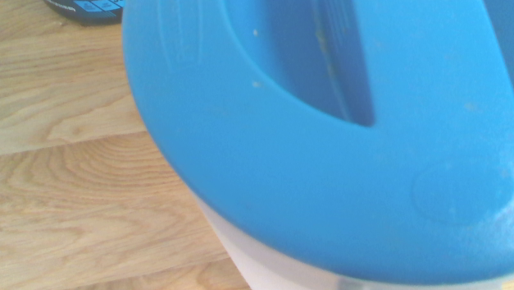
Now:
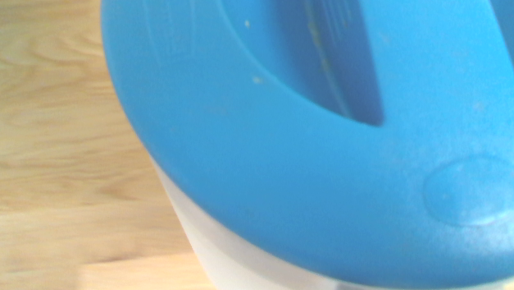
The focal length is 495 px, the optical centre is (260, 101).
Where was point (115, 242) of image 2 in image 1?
out of view
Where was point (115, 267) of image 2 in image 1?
out of view
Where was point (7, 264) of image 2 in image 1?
out of view
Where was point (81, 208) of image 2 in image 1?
out of view
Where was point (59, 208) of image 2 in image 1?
out of view
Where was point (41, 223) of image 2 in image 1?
out of view
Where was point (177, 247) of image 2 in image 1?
out of view
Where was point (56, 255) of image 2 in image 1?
out of view
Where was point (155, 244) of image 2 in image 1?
out of view
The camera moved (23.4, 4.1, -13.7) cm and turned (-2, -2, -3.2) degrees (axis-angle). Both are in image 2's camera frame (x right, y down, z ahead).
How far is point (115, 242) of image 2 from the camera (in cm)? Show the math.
In image 1: out of view, so can't triangulate
Depth by eye ≈ 42.2 cm
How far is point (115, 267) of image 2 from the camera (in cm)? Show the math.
In image 1: out of view, so can't triangulate
Depth by eye ≈ 41.3 cm
